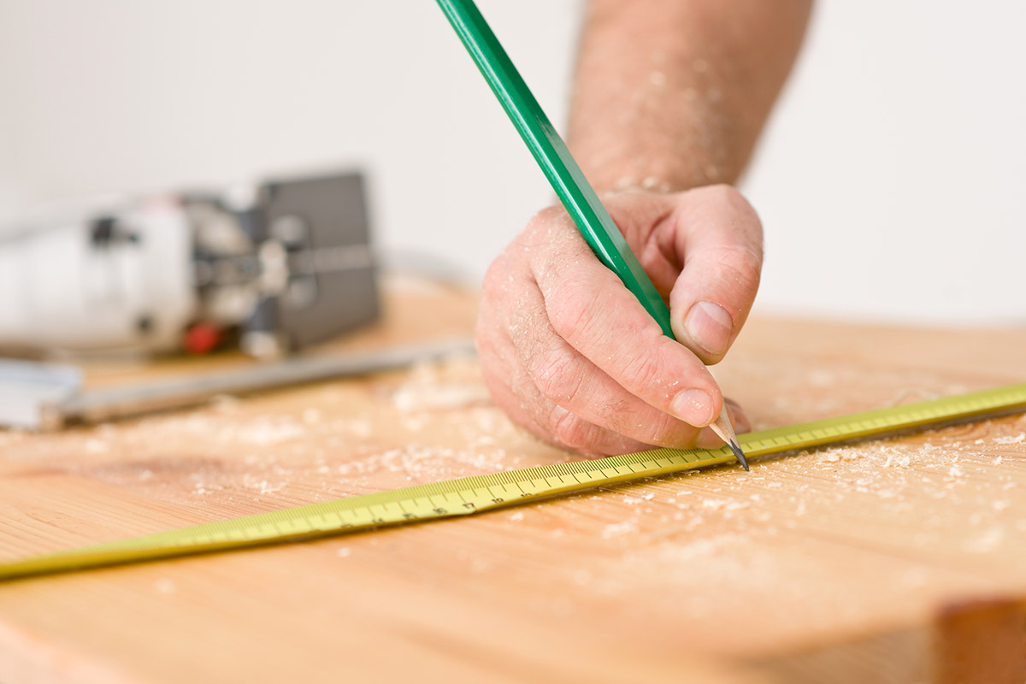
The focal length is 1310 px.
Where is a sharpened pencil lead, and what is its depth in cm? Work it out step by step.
Position in the image: (728, 437)
Opposite edges: (719, 412), (747, 471)
Apparent span = √((747 - 719)² + (471 - 412)²) = 65 px
Actual span ≈ 1.9 cm
Depth = focal length × actual span / apparent span = 1310 × 1.9 / 65 = 38.3 cm
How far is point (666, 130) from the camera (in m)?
0.52
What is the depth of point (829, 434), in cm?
41.6
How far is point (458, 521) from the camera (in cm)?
36.3
